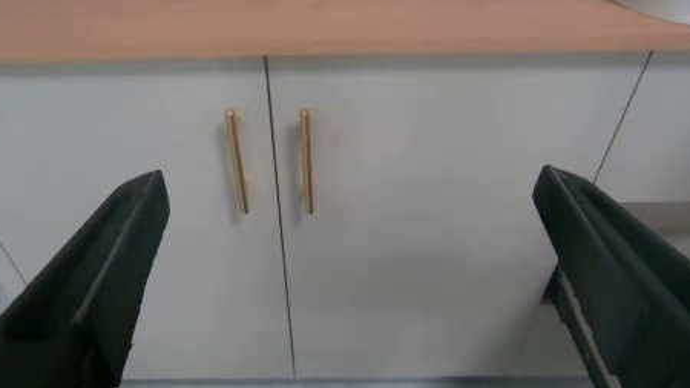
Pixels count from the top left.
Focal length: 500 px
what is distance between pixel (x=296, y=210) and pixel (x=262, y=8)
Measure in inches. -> Around 8.8 inches.
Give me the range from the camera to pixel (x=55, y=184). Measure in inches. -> Somewhere near 21.0 inches.
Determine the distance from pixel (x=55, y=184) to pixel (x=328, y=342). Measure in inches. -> Best guess: 17.8 inches.
